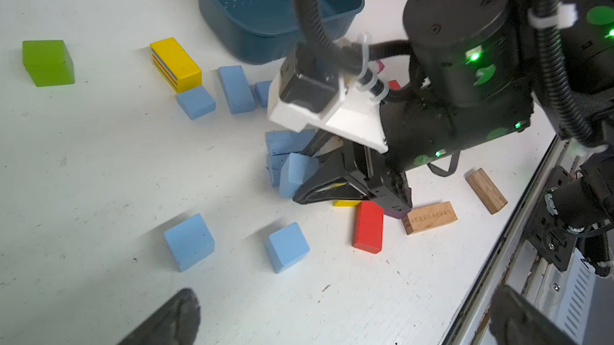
(1) Tearing strips off a print of this image starting at its top, which of the yellow block at (183,75) or the blue building block at (189,237) is torn away first?
Solution: the yellow block
(2) Relative to the blue building block at (189,237), is the camera's pointing error a rightward one?
Solution: yes
